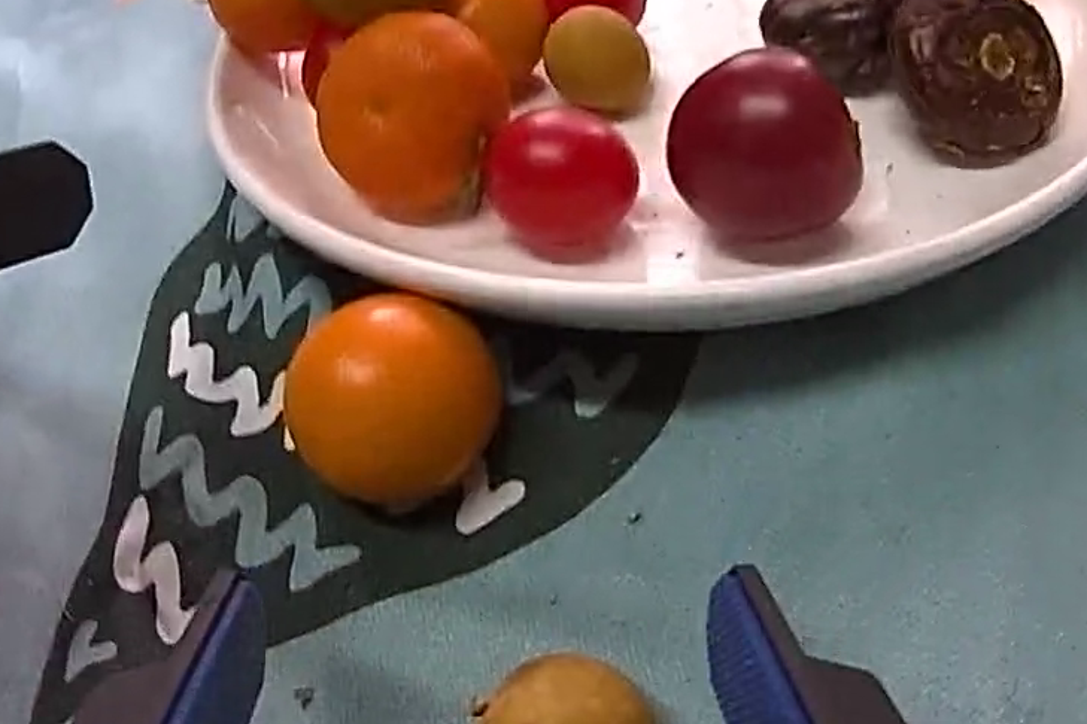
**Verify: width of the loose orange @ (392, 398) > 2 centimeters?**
yes

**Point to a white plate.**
(1086, 142)

